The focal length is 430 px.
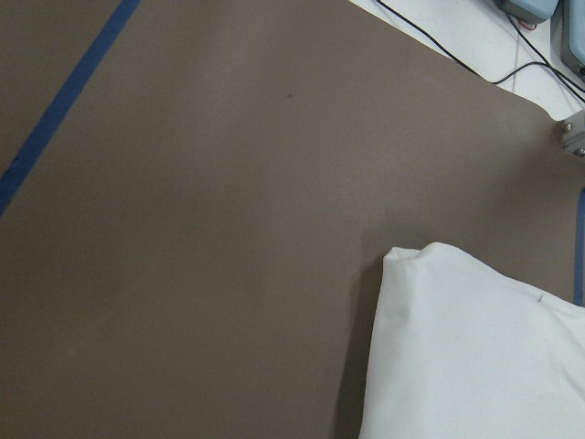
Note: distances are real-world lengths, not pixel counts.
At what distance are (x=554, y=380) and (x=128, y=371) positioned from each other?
28.3 cm

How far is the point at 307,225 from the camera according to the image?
0.886 ft

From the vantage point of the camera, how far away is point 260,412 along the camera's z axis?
226 mm

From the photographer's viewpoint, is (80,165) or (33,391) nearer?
(33,391)

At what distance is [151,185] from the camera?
24.1 centimetres

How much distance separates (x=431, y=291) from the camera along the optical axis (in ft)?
0.87

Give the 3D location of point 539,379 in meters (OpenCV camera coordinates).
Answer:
(0.172, 0.109, 0.295)

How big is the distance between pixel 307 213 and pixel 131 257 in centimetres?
10.9

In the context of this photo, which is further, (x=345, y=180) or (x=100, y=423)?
(x=345, y=180)

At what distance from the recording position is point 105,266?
0.722 feet

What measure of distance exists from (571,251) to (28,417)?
0.39m

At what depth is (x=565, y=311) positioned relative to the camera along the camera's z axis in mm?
316

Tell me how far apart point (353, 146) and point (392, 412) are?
17.3cm

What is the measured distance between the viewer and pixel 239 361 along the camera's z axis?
0.23 meters

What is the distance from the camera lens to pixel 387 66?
0.34 metres

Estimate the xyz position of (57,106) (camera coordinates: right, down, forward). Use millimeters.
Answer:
(-131, -64, 236)

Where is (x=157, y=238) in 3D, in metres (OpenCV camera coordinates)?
(-0.074, 0.009, 0.234)

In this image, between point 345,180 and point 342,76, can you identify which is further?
point 342,76

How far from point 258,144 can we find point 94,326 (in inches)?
5.61

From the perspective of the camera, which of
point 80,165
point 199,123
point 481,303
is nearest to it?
point 80,165

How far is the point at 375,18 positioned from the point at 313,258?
21.7cm

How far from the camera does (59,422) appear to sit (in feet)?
0.64

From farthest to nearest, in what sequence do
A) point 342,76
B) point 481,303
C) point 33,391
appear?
1. point 342,76
2. point 481,303
3. point 33,391
